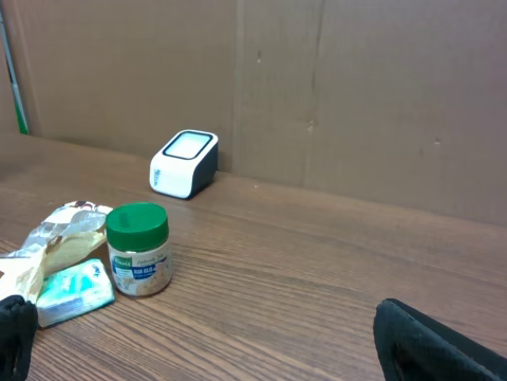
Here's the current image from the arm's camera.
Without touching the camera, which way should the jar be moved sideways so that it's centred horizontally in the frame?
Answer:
Right
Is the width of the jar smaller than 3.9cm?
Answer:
Nope
